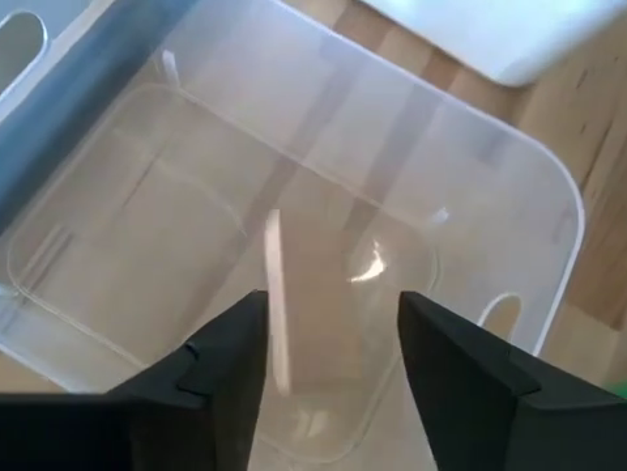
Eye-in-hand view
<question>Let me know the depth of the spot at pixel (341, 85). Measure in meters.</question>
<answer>Estimated at 0.227 m.</answer>
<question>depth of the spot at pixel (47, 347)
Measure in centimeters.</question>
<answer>17.5 cm, roughly.</answer>
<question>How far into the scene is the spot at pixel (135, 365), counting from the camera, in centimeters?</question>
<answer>Its depth is about 17.8 cm.</answer>
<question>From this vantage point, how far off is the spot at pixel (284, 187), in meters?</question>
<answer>Approximately 0.208 m.</answer>
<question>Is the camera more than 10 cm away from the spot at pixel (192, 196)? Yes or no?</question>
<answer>Yes</answer>
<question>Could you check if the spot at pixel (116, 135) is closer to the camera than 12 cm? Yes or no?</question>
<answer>No</answer>
